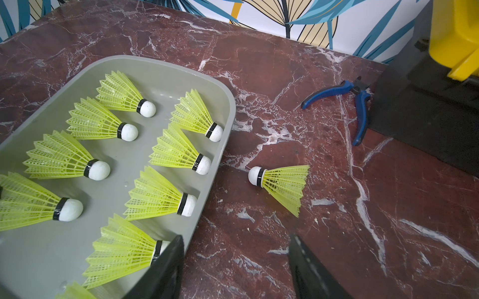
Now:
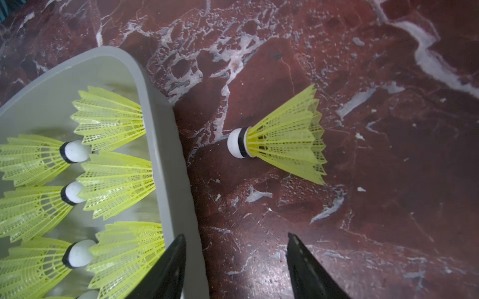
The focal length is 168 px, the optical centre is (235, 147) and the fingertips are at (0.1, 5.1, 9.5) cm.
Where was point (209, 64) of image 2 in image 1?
[259, 127]
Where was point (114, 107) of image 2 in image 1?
[201, 109]
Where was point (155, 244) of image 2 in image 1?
[166, 196]
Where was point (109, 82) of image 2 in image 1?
[202, 94]
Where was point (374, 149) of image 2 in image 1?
[320, 232]
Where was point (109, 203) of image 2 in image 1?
[164, 155]
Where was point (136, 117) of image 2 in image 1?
[207, 123]
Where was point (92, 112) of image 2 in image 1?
[190, 103]
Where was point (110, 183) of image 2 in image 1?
[175, 145]
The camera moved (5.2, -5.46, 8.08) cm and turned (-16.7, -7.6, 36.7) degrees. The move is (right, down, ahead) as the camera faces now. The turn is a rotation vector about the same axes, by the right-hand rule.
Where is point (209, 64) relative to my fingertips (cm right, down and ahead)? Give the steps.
Same point in image 1: (259, 127)
Lens distortion: small
Without the rotation = (259, 127) rotated by (16.7, 7.6, -36.7) degrees = (249, 57)
Disparity in x = 249 - 209 = 40 px
Pixels from centre = 249 - 235 = 14 px
Depth = (focal length × move right - pixels from centre × move ahead) / disparity = (168 × 5.2 - 14 × 8.08) / 40 = (873.6 - 113.12) / 40 = 760.48 / 40 = 19.0 cm
Right of the camera ≈ -2.9 cm
Down from the camera ≈ -8.8 cm
From the fingertips = (right, down, depth) - fingertips = (-2.9, -8.8, 19.0) - (0.1, 5.1, 9.5) = (-3.0, -13.9, 9.5) cm
Would the fingertips close on that exact spot? no
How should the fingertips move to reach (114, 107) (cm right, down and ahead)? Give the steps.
Same point in image 1: (201, 109)
Lens distortion: small
Without the rotation = (201, 109) rotated by (16.7, 7.6, -36.7) degrees = (188, 82)
Disparity in x = 188 - 114 = 74 px
Pixels from centre = 188 - 235 = -47 px
Depth = (focal length × move right - pixels from centre × move ahead) / disparity = (168 × 5.2 - (-47) × 8.08) / 74 = (873.6 - (-379.76)) / 74 = 1253.36 / 74 = 16.9 cm
Right of the camera ≈ -12.2 cm
Down from the camera ≈ -3.8 cm
From the fingertips = (right, down, depth) - fingertips = (-12.2, -3.8, 16.9) - (0.1, 5.1, 9.5) = (-12.3, -8.9, 7.4) cm
Would the fingertips close on that exact spot? no
